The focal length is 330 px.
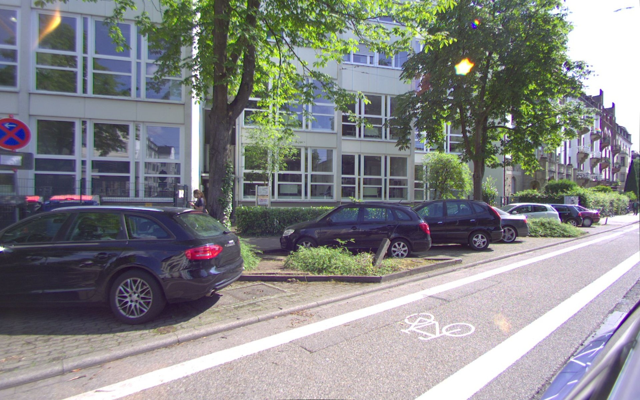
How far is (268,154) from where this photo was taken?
17576 mm

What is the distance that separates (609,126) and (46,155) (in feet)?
262

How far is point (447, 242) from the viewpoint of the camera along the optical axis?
10710mm

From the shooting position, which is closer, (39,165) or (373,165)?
(39,165)

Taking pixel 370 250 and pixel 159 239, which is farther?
pixel 370 250

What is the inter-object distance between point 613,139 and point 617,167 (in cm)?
549

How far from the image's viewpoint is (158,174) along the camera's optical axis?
12.8 meters

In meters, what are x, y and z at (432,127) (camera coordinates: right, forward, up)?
(6.18, 17.56, 3.53)

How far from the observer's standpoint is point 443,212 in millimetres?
10804

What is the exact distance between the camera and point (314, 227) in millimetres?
8803

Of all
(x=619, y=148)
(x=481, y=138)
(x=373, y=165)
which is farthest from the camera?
(x=619, y=148)

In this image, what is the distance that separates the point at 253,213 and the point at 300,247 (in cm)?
453

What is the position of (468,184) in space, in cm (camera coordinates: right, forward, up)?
(1228, 2665, 91)

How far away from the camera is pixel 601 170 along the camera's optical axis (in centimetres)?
5532

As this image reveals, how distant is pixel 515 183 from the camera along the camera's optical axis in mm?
32701

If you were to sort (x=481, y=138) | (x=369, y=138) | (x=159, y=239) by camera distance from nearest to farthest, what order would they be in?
(x=159, y=239) < (x=481, y=138) < (x=369, y=138)

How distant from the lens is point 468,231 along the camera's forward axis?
1039cm

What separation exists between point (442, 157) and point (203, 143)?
15855 mm

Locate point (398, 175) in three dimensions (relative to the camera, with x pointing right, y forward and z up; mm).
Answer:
(5768, 22944, 1400)

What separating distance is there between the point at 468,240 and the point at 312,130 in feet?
33.9

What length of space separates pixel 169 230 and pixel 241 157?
13412 mm

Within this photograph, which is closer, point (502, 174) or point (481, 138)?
point (481, 138)

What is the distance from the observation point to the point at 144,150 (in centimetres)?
1477
